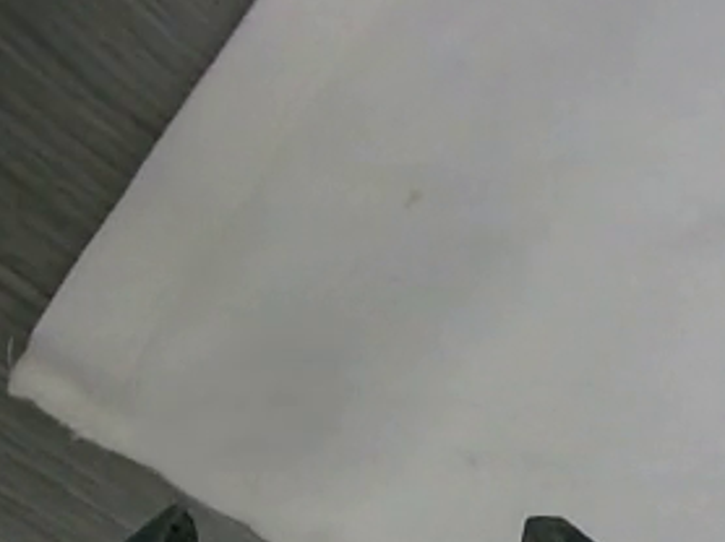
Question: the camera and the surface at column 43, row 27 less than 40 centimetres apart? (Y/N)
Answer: Y

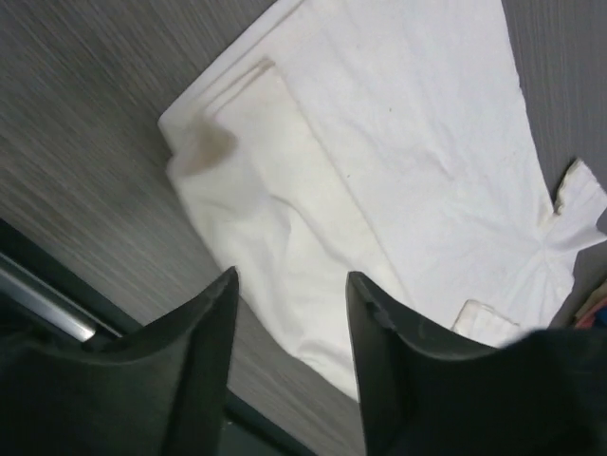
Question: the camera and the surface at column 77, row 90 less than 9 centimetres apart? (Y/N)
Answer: N

